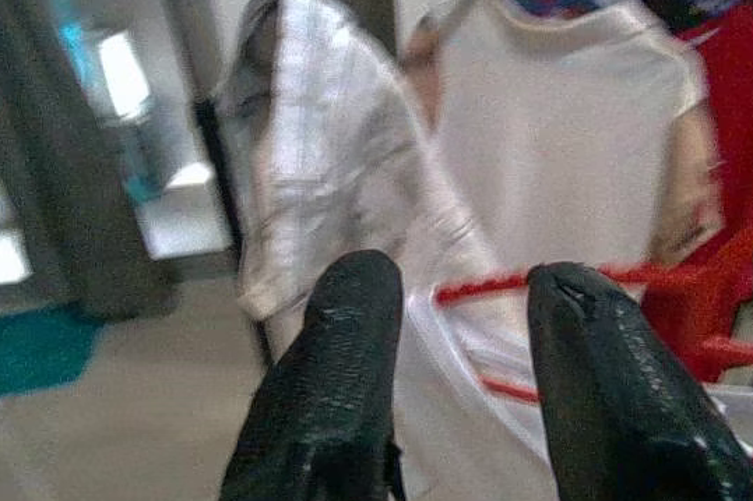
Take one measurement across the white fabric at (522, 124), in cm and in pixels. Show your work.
Actual size ≈ 27.0 cm
Endpoints: (440, 111), (666, 149)
Apparent size = √((666 - 440)² + (149 - 111)²) = 229 px
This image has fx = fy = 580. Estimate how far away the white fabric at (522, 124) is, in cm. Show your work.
Depth = focal length × actual size / apparent size = 580 × 27.0 / 229 = 68.4 cm
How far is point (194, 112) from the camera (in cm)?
60.8
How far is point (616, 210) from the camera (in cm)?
63.1
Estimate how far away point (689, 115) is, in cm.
54.3
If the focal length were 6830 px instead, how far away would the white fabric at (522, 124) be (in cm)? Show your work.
Depth = focal length × actual size / apparent size = 6830 × 27.0 / 229 = 805.3 cm
